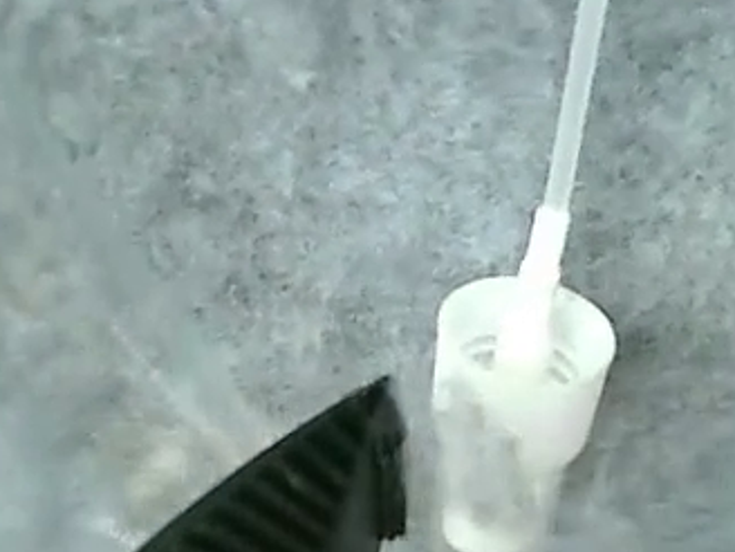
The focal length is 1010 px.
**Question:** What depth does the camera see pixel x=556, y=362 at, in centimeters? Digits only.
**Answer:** 14.1

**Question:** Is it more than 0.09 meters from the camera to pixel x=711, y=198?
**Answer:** Yes.

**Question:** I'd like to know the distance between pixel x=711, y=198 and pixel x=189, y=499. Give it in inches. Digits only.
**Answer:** 3.6

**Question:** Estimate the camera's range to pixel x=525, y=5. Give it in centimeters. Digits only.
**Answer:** 11.9

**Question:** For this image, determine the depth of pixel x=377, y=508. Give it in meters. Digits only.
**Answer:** 0.118

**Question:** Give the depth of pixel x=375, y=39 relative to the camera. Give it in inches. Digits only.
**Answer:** 4.8

